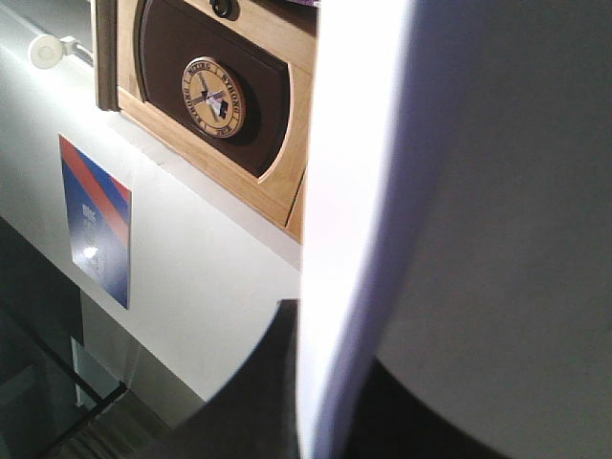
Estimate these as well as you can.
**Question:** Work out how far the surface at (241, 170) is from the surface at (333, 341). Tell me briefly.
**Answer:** 0.963 metres or so.

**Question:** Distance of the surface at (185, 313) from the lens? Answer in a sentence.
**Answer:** I'd estimate 1.437 metres.

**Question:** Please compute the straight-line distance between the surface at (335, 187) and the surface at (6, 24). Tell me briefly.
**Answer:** Approximately 1.688 metres.

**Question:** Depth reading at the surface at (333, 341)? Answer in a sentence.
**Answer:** It's 0.090 metres away.

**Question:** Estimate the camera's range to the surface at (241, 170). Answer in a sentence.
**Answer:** Its depth is about 1.035 metres.

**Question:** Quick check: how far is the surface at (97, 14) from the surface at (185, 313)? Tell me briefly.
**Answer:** Around 0.843 metres.

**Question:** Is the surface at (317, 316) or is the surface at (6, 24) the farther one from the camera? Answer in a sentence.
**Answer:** The farther one is the surface at (6, 24).

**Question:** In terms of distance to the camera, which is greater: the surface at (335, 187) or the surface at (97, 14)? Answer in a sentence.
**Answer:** The surface at (97, 14) is the farther one.

